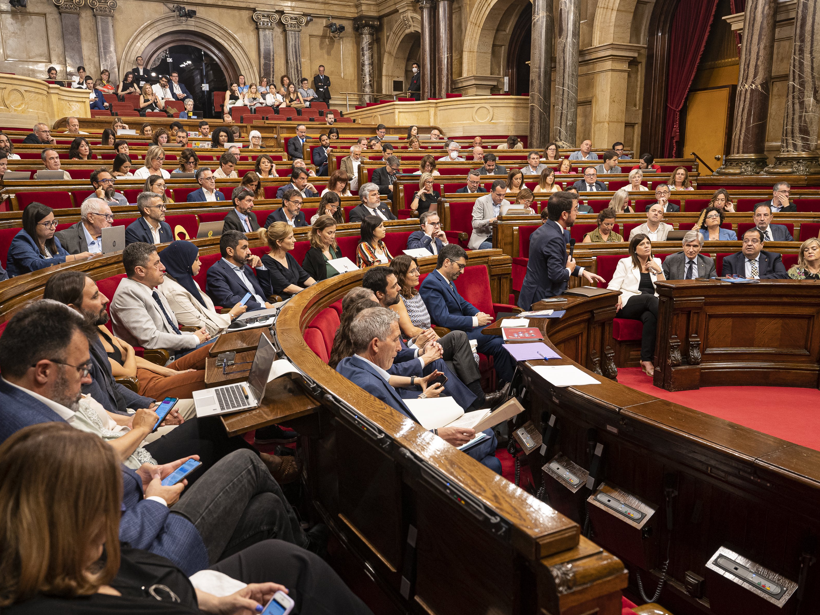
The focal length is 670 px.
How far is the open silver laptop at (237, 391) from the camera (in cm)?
208.4
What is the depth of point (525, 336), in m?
2.799
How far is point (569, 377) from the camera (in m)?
2.330
